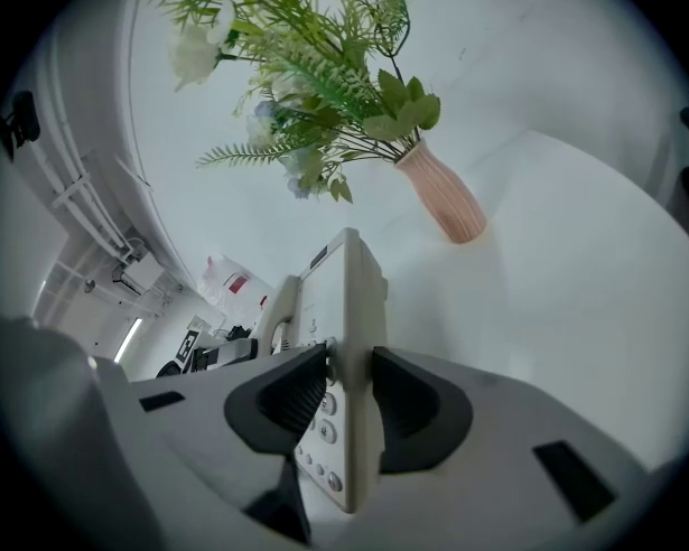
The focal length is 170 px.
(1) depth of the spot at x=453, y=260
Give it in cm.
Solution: About 19.5cm.
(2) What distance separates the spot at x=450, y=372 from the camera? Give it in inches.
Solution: About 2.6in.
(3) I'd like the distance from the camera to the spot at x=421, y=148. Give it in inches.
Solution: About 5.2in.
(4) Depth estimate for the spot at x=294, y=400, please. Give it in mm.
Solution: About 73mm.
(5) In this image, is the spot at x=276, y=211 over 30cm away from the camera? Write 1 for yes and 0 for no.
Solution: 1
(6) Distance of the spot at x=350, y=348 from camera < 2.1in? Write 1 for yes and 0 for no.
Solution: 0
